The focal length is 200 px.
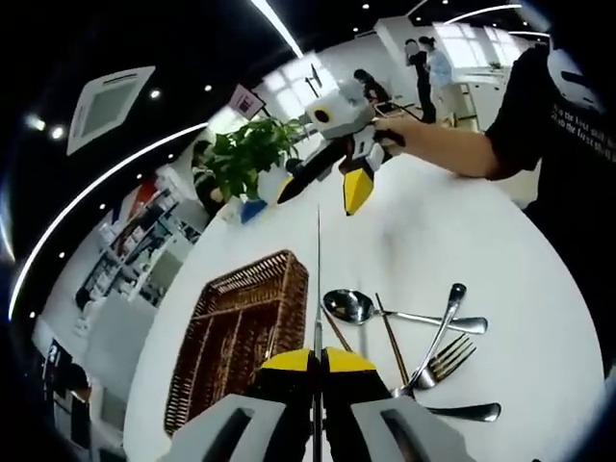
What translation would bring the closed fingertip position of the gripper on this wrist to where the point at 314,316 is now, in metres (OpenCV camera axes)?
(-0.004, 0.041, 0.148)

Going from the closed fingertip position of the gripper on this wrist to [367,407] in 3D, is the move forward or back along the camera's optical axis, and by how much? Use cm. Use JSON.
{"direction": "back", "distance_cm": 7.6}

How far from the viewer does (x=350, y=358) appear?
0.090 metres

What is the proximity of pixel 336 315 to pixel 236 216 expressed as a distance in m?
0.656

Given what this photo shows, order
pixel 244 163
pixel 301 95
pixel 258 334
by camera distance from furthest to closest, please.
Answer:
1. pixel 301 95
2. pixel 244 163
3. pixel 258 334

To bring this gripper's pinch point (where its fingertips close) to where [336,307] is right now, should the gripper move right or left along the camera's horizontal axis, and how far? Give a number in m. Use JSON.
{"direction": "right", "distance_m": 0.023}

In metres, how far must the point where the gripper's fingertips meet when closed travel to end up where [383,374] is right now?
0.112

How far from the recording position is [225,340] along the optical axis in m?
0.310

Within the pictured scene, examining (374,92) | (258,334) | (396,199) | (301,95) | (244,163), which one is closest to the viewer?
(258,334)

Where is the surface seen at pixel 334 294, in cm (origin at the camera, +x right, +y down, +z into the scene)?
(1.9, 5.5, 25.1)

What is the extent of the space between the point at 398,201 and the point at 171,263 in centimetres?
286.5

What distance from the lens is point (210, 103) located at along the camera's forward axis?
3173mm

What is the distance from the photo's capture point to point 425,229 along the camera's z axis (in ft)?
0.904

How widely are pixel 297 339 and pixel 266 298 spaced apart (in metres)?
0.121

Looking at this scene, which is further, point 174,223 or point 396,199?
point 174,223

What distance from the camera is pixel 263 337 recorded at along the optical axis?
280mm

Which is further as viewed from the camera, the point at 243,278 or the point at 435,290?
the point at 243,278

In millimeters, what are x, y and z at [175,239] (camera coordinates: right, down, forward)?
(-2015, -153, 2337)

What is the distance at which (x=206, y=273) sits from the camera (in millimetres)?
596

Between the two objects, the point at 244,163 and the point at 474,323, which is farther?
the point at 244,163

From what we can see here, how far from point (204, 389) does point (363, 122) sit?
45.2 cm

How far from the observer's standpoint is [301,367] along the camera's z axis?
8.1 centimetres

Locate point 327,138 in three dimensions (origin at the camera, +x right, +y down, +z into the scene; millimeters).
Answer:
(13, -167, 270)

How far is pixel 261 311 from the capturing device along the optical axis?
0.280 meters

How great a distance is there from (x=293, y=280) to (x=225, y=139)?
611 millimetres

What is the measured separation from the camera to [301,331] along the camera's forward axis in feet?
0.837

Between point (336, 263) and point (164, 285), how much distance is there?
3021 millimetres
